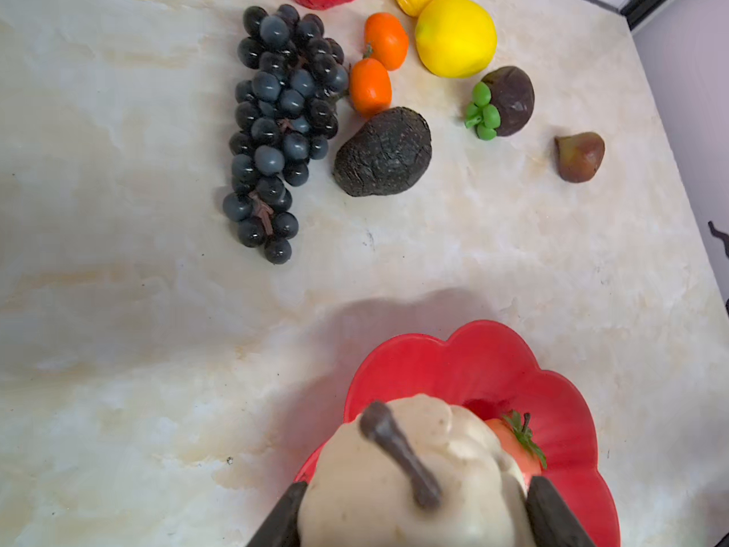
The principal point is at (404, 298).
Operator: What are the camera-frame x, y, z coordinates of the brown pear, in centimeters? The axes are x forward, y right, z down.
Robot: [41.9, 18.4, -14.2]
Operator: Locate the avocado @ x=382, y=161 in 3D relative to the camera. Output x, y, z in centimeters, where the axes are x forward, y right, z down.
Robot: [27.9, -2.1, -8.7]
